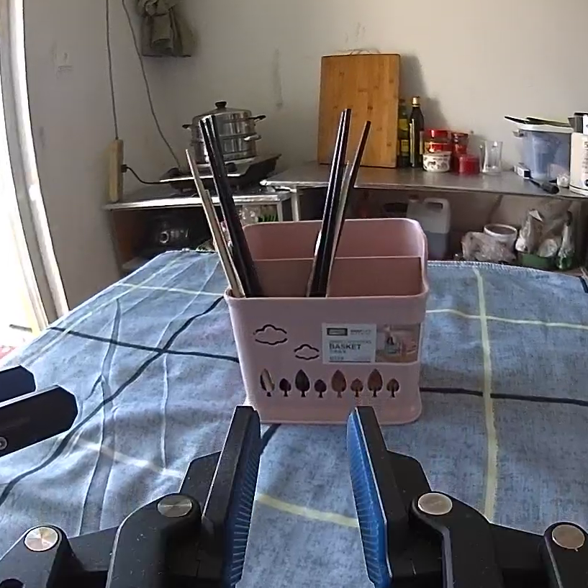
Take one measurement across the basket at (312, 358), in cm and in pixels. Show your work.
Actual span ≈ 13.7 cm
Edges: (232, 321), (424, 321)
Apparent span = 424 - 232 = 192 px
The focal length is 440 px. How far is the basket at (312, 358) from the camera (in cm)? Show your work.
Depth = focal length · actual span / apparent span = 440 · 13.7 / 192 = 31.4 cm
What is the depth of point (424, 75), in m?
1.418
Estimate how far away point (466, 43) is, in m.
1.312
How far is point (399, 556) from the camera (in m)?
0.069
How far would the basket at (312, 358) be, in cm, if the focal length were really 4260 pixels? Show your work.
Depth = focal length · actual span / apparent span = 4260 · 13.7 / 192 = 304.0 cm
